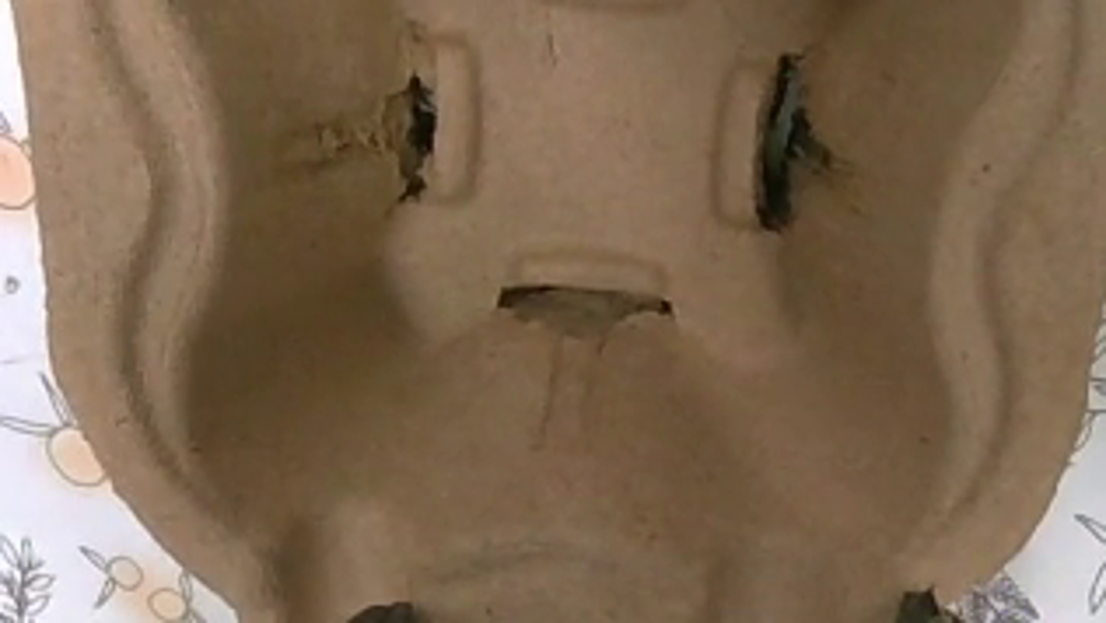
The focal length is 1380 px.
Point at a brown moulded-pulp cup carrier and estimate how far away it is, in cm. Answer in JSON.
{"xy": [589, 22], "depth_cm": 16.4}
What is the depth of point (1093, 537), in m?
0.222
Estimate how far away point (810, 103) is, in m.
0.163
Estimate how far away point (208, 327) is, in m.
0.142
